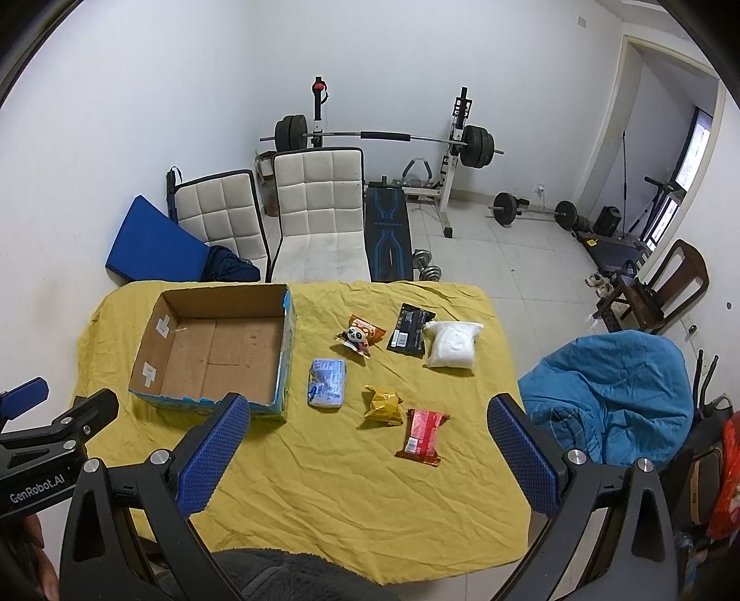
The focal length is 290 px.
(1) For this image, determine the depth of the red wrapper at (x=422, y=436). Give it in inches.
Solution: Approximately 18.8 inches.
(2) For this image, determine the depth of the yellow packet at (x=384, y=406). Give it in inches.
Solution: Approximately 19.4 inches.
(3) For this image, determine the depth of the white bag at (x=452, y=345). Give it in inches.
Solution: Approximately 22.2 inches.
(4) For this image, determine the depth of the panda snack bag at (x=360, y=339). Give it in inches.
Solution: Approximately 22.8 inches.
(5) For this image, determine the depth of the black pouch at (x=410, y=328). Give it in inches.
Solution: Approximately 24.8 inches.
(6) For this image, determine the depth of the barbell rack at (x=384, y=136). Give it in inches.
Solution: Approximately 64.3 inches.
